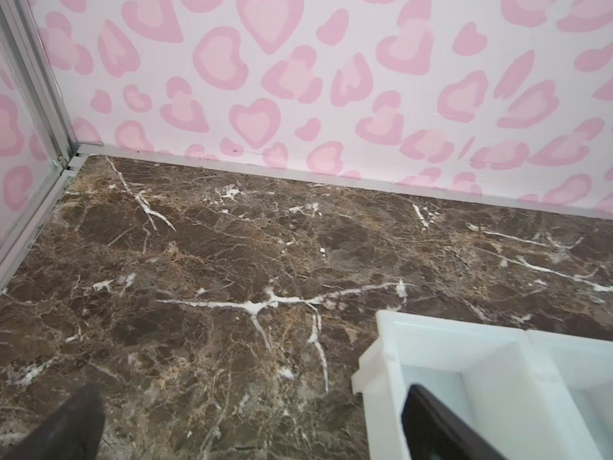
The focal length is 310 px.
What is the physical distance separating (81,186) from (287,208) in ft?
0.903

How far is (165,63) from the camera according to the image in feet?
1.229

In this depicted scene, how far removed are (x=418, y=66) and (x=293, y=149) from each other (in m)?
0.185

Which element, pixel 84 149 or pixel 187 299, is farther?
pixel 84 149

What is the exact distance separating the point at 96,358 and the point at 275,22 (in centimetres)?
38.1

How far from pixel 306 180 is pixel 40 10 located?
1.277 ft

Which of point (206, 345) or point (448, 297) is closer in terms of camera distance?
point (206, 345)

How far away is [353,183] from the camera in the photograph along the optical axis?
48.9 cm

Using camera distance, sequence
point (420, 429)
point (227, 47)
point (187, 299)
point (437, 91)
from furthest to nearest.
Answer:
point (437, 91) > point (227, 47) > point (187, 299) > point (420, 429)

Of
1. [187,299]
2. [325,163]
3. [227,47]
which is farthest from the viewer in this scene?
[325,163]

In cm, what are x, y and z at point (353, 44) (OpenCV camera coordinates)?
(5.2, -20.4, 38.2)

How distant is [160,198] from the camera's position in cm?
38.8

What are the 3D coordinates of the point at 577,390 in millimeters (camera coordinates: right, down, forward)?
(254, 143, 358)

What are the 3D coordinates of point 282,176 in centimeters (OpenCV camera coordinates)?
(-3.9, -7.4, 46.4)

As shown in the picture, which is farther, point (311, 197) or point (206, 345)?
point (311, 197)

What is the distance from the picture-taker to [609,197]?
1.902ft

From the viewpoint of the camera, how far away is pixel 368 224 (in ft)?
1.450

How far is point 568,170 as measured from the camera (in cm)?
53.7

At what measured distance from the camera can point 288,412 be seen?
0.914 ft

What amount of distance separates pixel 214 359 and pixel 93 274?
0.158 meters

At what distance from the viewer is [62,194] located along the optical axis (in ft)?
1.203

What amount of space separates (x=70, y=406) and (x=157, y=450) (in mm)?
211

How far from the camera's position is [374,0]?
35.3cm
